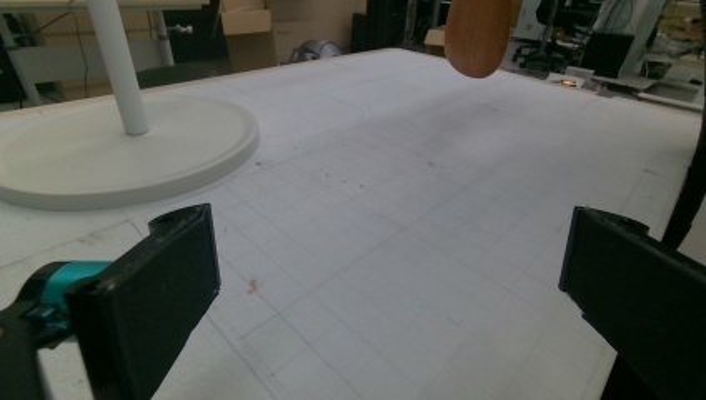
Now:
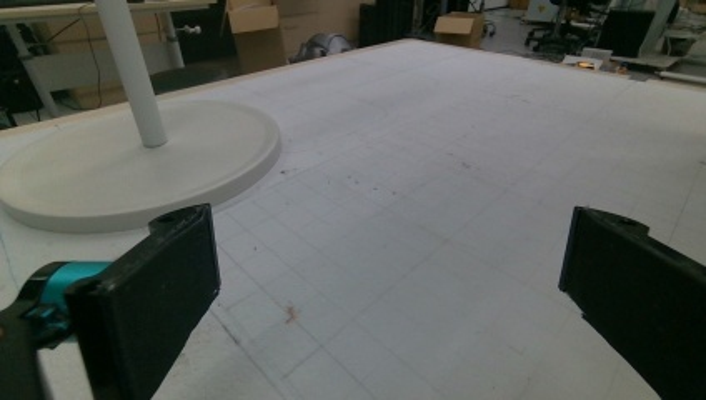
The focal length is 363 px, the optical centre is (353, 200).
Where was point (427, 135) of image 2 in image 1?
[398, 136]
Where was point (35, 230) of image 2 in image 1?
[14, 206]
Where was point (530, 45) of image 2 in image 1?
[517, 62]
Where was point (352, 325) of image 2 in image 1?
[308, 297]
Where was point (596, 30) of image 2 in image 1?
[580, 50]
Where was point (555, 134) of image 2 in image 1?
[518, 140]
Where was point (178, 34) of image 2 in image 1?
[170, 32]
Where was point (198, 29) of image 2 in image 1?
[190, 29]
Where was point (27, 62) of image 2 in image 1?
[12, 52]
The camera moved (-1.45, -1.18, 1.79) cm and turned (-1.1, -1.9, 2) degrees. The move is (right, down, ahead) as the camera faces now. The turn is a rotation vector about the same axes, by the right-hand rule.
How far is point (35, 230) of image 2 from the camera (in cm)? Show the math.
Match in image 1: (14, 206)
Lens distortion: small
With the camera's turn undone = (14, 206) rotated by (1.1, 1.9, -2) degrees = (36, 210)
Shift in y = 210 - 230 = -20 px
Pixels from centre = 210 - 200 = 10 px
Depth = (focal length * move down - pixels from centre * move ahead) / shift = (363 * (-1.18) - 10 * 1.79) / (-20) = (-428.34 - 17.9) / (-20) = -446.24 / (-20) = 22.3 cm
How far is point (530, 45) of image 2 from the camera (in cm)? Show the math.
Match in image 1: (517, 62)
Lens distortion: small
With the camera's turn undone = (517, 62) rotated by (1.1, 1.9, -2) degrees = (528, 46)
Shift in x = 528 - 530 = -2 px, too small to triangulate
Estimated depth ≈ 330.8 cm
